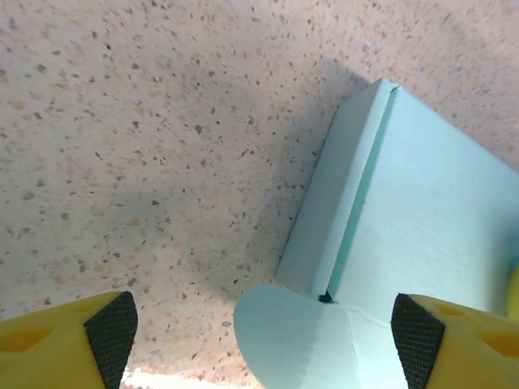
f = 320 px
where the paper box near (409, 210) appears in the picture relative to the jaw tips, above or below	above
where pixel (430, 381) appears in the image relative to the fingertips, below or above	below
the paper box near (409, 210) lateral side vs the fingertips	right
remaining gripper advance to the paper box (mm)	56
